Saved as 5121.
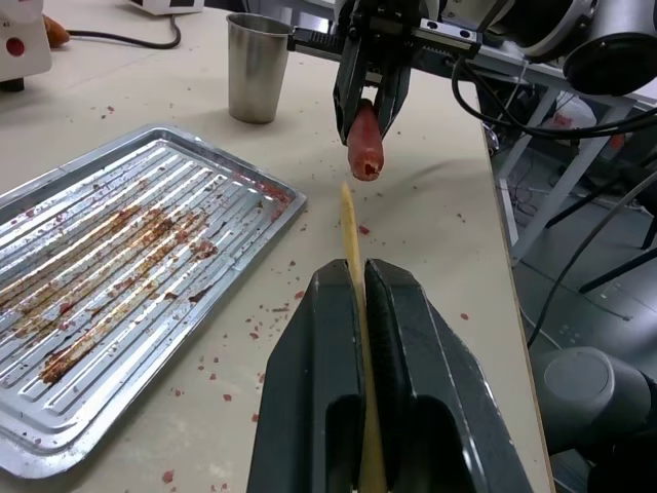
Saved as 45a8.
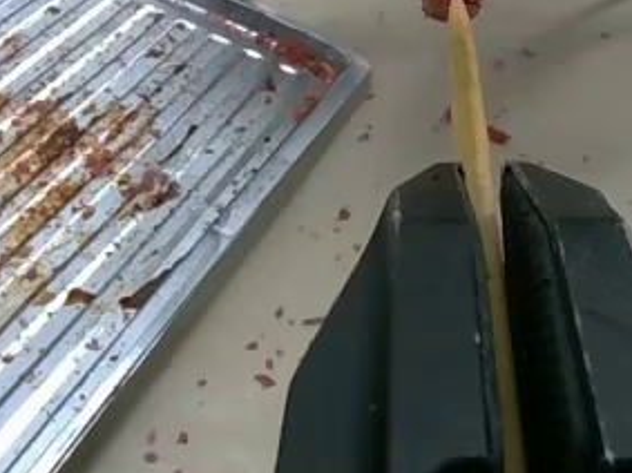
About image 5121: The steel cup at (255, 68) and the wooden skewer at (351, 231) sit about 27.7 cm from each other.
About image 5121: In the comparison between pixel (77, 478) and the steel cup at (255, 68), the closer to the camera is pixel (77, 478).
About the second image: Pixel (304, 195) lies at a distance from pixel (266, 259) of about 2.8 cm.
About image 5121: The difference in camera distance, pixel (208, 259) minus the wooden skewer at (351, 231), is 9.0 cm.
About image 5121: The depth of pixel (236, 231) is 25.6 cm.
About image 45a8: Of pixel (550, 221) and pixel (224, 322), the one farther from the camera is pixel (224, 322).
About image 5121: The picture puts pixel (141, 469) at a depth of 14.7 cm.
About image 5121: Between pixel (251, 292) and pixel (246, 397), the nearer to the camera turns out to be pixel (246, 397).
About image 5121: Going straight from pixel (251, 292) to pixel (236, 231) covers 5.4 cm.
